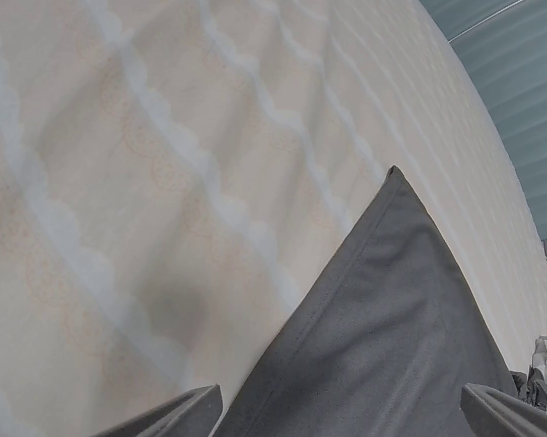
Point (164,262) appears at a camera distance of 12.8 cm.
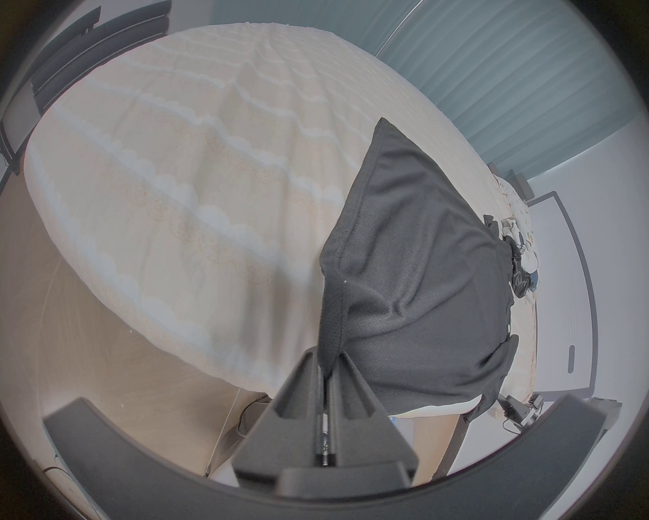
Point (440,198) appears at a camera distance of 25.6 cm.
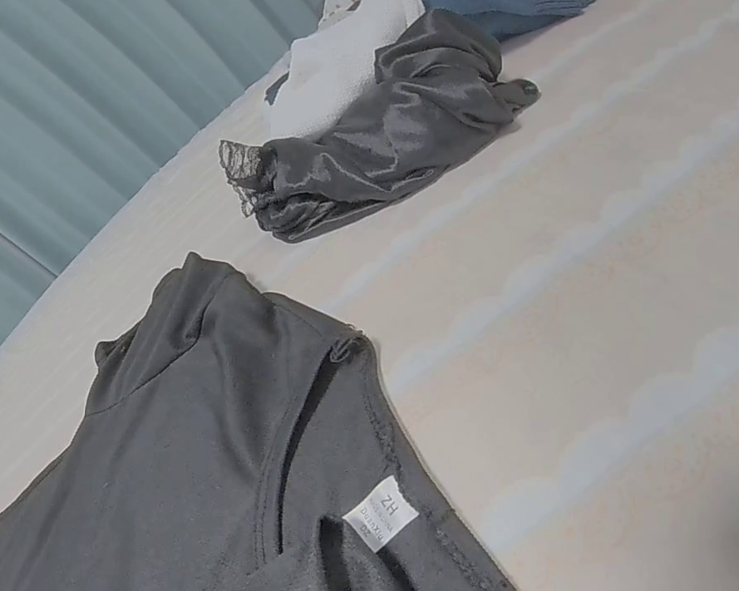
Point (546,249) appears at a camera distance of 19.8 cm.
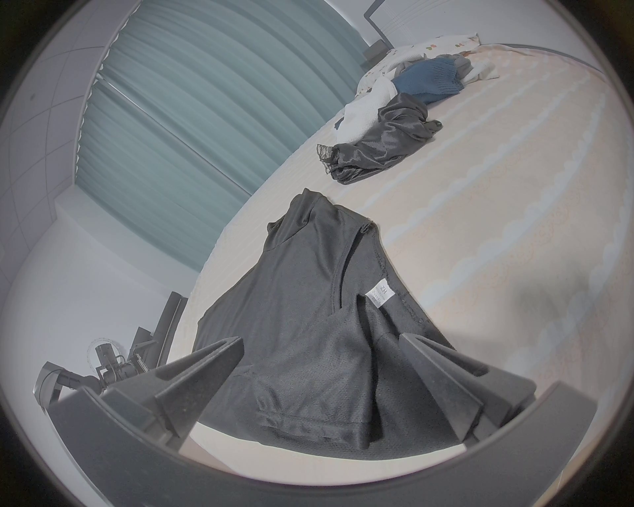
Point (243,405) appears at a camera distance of 17.2 cm.
